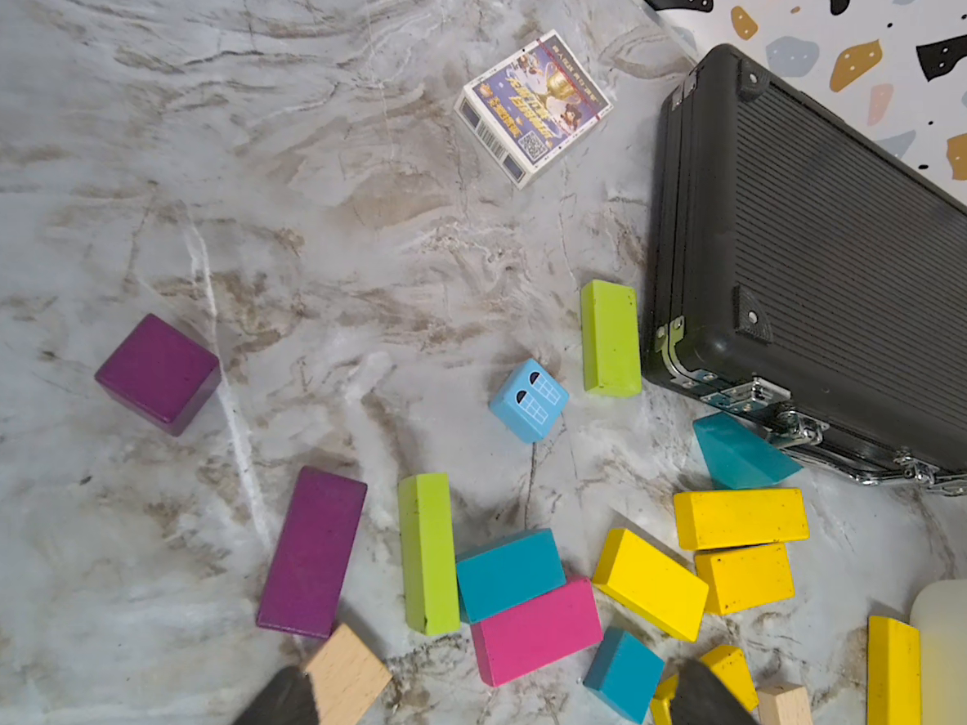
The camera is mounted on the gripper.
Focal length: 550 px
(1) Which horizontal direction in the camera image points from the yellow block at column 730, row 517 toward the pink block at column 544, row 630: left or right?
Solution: Left
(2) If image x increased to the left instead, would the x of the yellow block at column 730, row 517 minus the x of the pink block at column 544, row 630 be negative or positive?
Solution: Negative
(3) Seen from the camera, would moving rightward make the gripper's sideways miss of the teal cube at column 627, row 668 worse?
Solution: No
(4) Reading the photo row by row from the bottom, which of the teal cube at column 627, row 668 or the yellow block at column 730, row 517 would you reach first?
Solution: The teal cube
